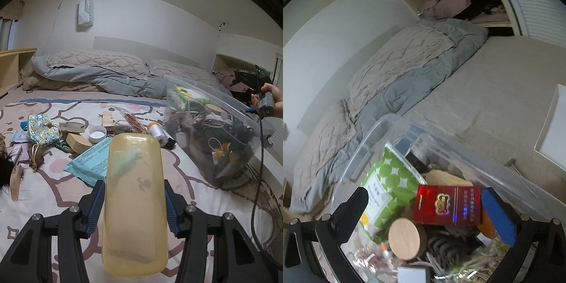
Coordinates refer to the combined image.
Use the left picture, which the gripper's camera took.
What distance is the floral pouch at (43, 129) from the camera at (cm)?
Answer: 28.1 cm
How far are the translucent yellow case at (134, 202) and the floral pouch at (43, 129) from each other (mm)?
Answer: 323 mm
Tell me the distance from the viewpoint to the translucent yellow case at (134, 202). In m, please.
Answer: 0.098 m
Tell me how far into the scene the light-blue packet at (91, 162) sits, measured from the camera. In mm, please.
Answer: 244 mm
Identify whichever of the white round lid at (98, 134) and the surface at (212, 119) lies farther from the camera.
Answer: the white round lid at (98, 134)
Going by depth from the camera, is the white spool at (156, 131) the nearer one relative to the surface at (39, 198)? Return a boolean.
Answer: false
